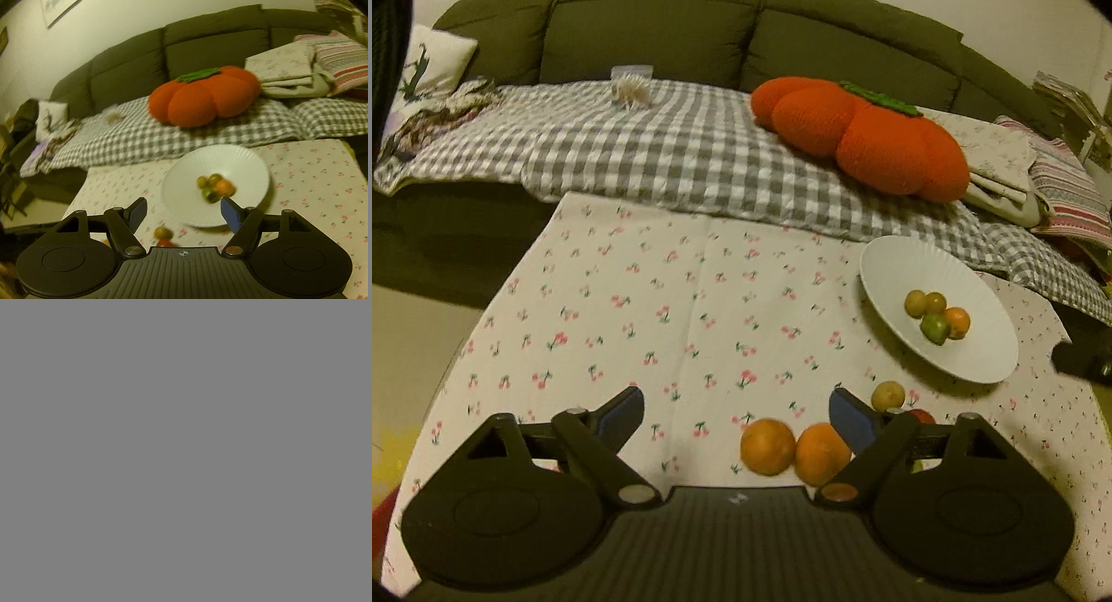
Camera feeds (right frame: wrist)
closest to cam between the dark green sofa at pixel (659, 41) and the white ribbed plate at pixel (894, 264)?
the white ribbed plate
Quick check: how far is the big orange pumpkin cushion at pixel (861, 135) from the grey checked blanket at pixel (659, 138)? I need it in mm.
approx. 253 millimeters
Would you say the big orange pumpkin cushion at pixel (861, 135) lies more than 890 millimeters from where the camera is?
nope
